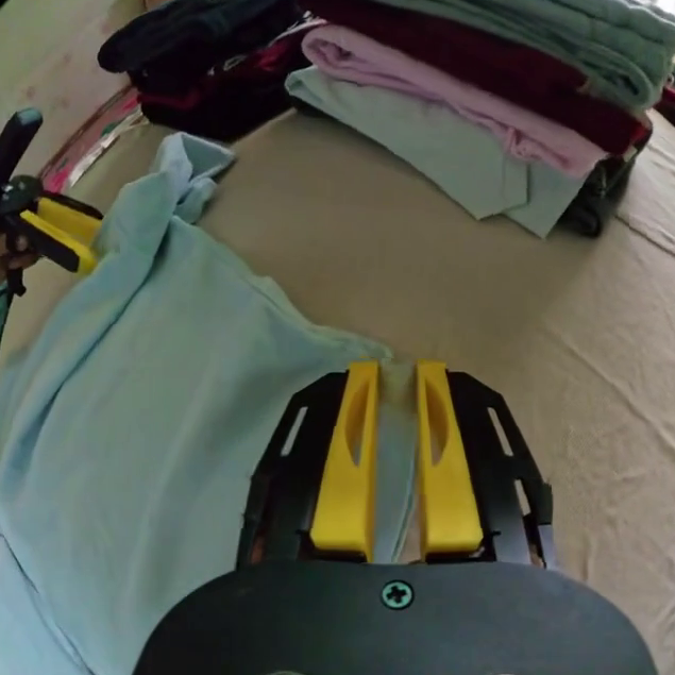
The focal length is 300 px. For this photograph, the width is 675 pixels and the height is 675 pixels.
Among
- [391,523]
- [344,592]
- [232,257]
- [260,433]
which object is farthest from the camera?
[232,257]

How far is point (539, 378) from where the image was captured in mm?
154

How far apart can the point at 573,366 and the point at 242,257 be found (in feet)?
0.836

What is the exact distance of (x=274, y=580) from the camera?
0.044 m

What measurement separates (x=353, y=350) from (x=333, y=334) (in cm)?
1.7

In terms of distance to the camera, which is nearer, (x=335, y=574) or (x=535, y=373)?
(x=335, y=574)

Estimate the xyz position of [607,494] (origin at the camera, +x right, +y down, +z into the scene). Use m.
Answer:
(0.166, 0.097, 0.116)

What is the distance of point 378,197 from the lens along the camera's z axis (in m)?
0.228

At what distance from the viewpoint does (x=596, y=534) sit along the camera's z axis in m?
0.109

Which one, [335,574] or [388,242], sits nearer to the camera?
[335,574]

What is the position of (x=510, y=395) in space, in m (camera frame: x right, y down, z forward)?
(0.103, 0.034, 0.155)

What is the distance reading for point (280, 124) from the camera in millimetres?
304

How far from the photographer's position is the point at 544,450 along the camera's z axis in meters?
0.138

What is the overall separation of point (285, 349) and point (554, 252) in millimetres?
209

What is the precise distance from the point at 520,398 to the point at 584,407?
47 mm

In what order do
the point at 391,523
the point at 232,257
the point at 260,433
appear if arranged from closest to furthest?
1. the point at 391,523
2. the point at 260,433
3. the point at 232,257

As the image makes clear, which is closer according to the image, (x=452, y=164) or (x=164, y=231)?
(x=452, y=164)

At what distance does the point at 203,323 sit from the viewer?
212 mm

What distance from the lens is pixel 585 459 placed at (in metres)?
0.129

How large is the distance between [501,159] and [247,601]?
0.854 feet

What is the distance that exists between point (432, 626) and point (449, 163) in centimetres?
26.2

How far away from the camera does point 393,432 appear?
15.7 centimetres

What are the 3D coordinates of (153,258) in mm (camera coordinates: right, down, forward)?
(-175, -75, 253)
